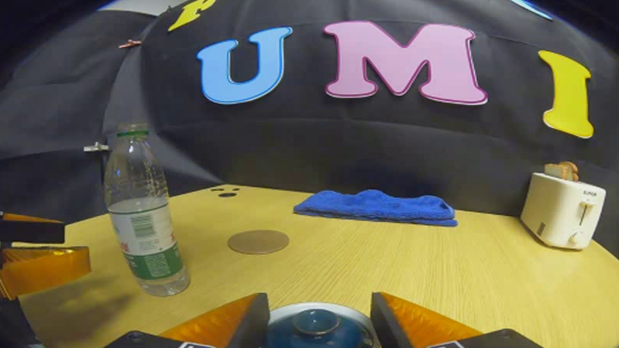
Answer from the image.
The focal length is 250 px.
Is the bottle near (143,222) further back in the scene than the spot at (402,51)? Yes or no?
No
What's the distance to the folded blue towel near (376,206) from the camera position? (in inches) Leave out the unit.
21
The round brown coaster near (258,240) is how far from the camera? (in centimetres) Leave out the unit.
40
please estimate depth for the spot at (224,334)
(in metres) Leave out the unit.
0.08
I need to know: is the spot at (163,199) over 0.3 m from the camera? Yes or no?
No
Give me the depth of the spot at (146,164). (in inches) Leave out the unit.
8
